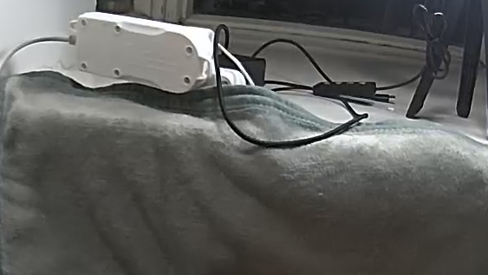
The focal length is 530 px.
What gripper opening do I need for the white adapter in cm?
5.4 centimetres
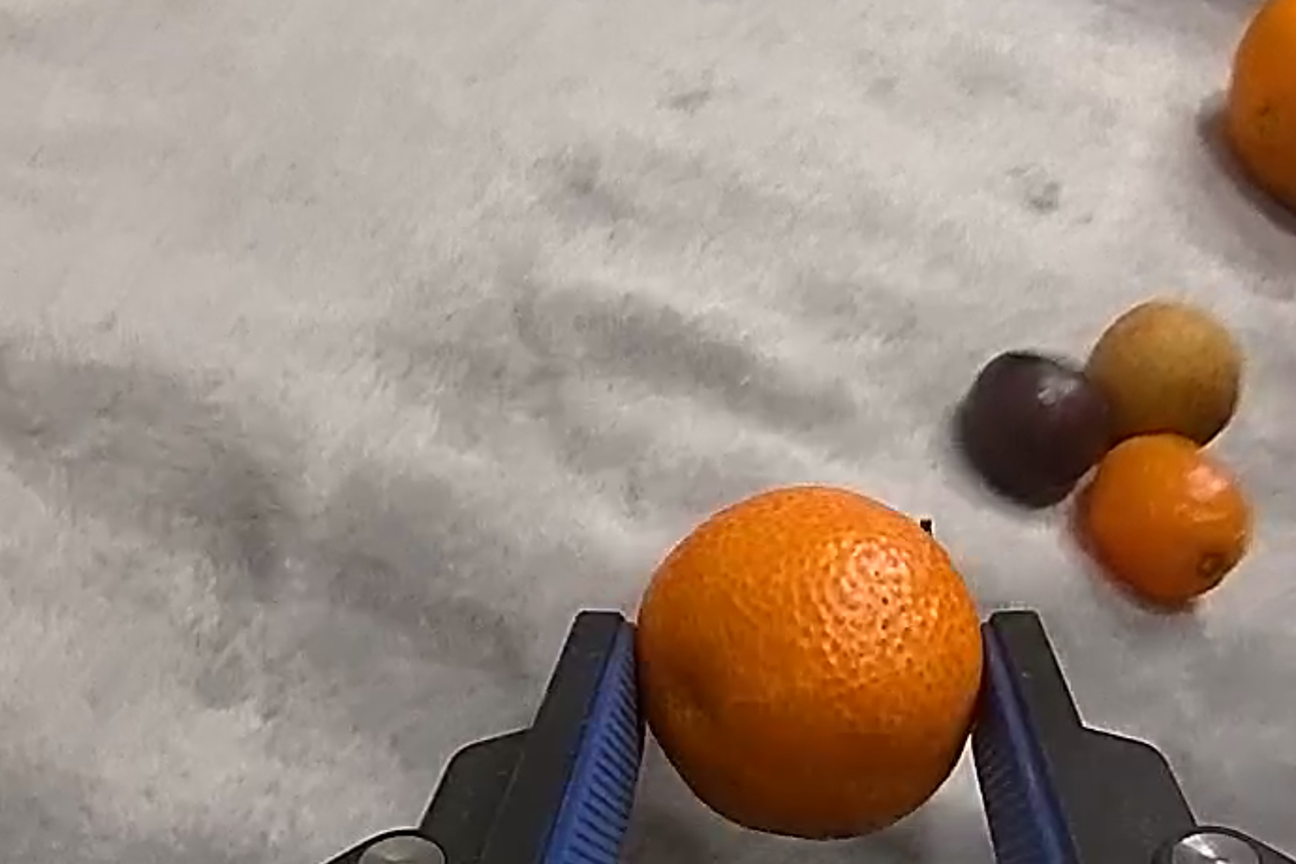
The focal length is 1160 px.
What gripper opening do I need for the large orange at (804, 637) in cm?
3.4 centimetres
